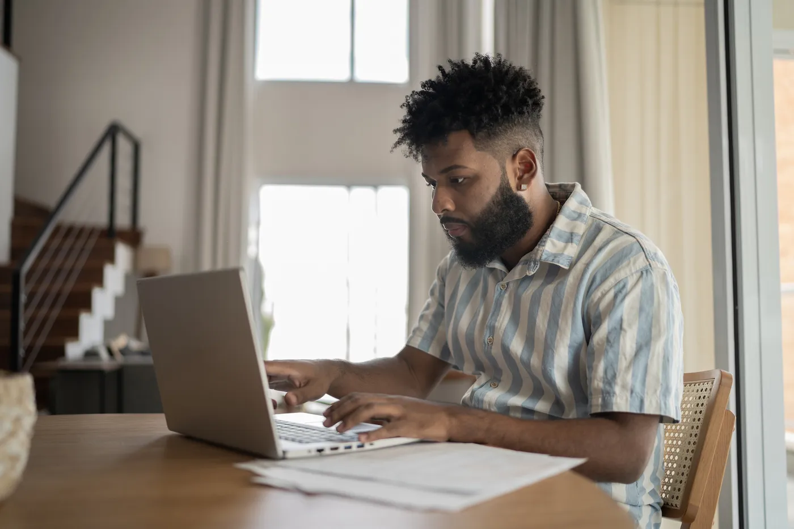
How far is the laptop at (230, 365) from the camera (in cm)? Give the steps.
Endpoints: (137, 281), (414, 440)
Physical size ≈ 41.1 cm
Apparent size = √((414 − 137)² + (440 − 281)²) = 319 px
Focal length ≈ 720 px
Depth = focal length × physical size ÷ apparent size = 720 × 41.1 ÷ 319 = 92.8 cm
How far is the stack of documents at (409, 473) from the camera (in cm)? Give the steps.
Endpoints: (237, 464), (581, 462)
Physical size ≈ 37.2 cm
Apparent size = √((581 − 237)² + (464 − 462)²) = 344 px
Depth = focal length × physical size ÷ apparent size = 720 × 37.2 ÷ 344 = 77.9 cm
